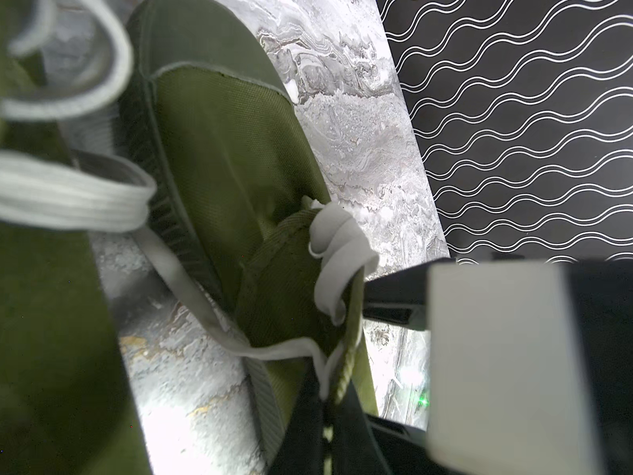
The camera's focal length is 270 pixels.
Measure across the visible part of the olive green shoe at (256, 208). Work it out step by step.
Physical size ≈ 9.6 cm
Opposite edges: (167, 245), (323, 181)
Size in pixels = √((323 − 167)² + (245 − 181)²) = 169 px
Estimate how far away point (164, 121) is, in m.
0.107
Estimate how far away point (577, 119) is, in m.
0.391
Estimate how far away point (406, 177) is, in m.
0.404
